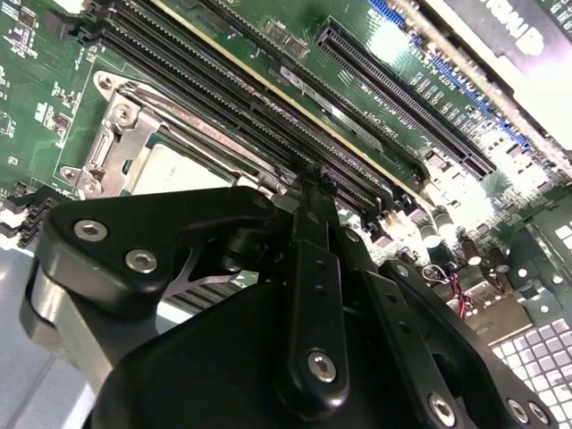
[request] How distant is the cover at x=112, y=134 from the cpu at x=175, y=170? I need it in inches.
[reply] roughly 1.2in
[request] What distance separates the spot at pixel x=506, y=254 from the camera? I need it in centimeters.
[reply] The spot at pixel x=506, y=254 sits about 18.3cm away.
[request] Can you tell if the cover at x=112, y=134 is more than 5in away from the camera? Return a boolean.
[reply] true
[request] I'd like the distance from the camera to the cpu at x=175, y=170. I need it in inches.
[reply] Maybe 6.2in.
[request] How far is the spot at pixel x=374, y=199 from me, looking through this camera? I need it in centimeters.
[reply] Its depth is about 16.2cm.
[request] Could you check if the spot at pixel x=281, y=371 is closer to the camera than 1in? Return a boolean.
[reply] false
